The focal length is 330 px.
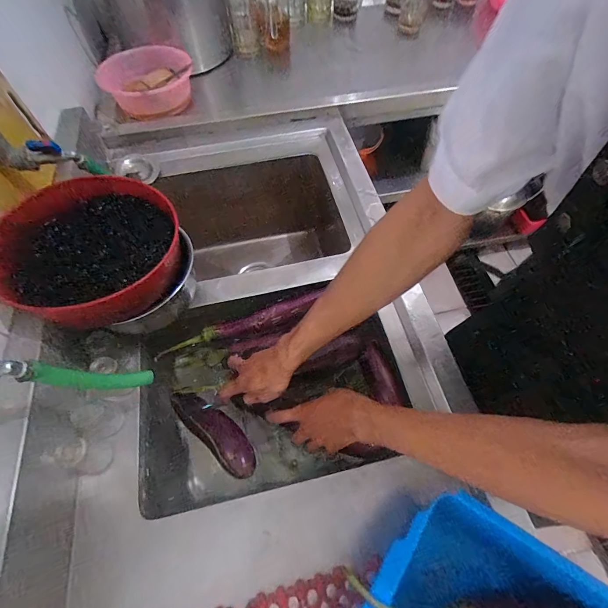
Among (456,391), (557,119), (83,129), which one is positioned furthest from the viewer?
(83,129)

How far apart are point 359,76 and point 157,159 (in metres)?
0.888

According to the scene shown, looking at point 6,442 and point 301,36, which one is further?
point 301,36

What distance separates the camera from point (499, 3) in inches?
43.87

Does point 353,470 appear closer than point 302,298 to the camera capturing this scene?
Yes

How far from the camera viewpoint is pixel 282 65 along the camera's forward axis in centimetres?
104.8

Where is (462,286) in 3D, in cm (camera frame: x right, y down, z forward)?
(26.0, -2.9, 54.8)

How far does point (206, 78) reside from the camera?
0.923m

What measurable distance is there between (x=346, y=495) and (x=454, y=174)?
0.404m

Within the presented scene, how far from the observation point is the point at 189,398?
53.1 centimetres

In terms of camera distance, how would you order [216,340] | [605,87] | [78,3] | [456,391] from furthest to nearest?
[78,3] → [216,340] → [456,391] → [605,87]

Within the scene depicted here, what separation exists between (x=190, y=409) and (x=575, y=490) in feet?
1.544

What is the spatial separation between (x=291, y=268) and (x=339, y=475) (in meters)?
0.346

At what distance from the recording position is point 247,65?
97.5 centimetres

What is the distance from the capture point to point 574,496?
23.0 cm

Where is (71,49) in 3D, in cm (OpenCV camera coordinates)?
(-63.8, -69.8, 91.7)

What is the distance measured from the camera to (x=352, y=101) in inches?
32.37

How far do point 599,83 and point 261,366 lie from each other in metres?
0.425

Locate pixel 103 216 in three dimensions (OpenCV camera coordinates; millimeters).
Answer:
(-288, -126, 480)

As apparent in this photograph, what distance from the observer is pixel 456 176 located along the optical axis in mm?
283

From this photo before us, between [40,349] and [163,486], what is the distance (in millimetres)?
244

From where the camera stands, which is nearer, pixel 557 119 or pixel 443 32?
pixel 557 119

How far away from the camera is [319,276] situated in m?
0.607
